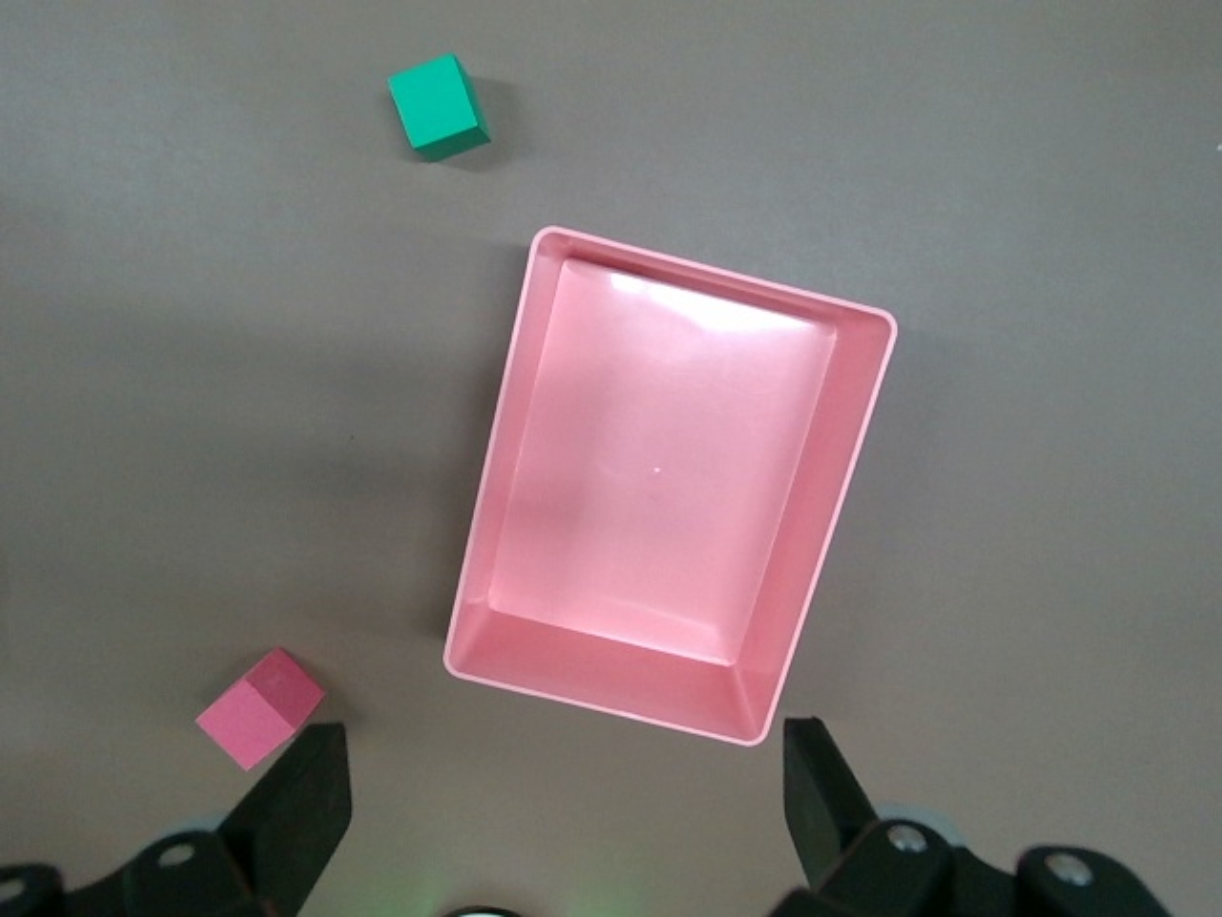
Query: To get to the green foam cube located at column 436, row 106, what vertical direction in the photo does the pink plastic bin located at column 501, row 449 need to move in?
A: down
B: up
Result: B
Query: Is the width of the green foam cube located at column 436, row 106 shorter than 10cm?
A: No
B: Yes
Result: B
